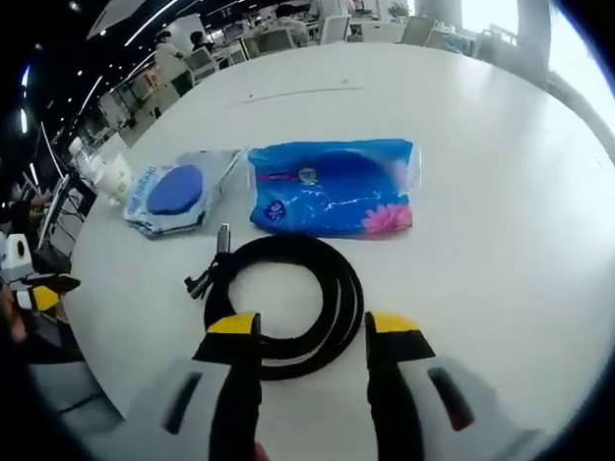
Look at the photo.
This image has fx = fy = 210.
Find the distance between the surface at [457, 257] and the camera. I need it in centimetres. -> 14.2 centimetres
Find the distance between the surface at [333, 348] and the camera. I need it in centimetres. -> 12.7 centimetres
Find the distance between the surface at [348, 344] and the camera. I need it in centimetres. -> 13.0 centimetres
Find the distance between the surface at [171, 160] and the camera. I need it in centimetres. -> 34.5 centimetres
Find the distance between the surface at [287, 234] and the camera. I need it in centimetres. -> 18.2 centimetres
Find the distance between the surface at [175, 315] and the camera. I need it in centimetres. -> 17.2 centimetres
